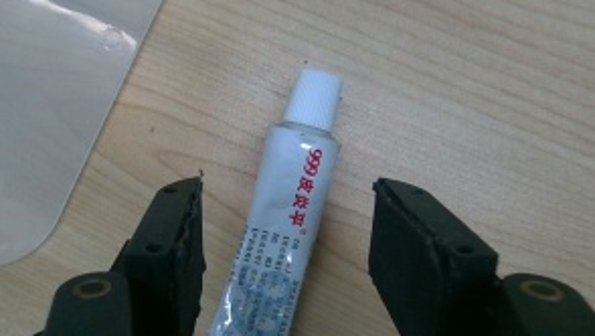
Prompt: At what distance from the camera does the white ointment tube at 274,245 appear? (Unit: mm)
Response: around 122mm

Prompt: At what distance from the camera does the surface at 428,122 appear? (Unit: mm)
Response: around 145mm

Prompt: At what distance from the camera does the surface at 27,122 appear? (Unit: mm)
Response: around 140mm

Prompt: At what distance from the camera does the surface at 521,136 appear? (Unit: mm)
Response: around 146mm

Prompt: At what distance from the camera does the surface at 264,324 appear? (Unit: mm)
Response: around 122mm

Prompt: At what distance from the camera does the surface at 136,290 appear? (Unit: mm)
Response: around 70mm

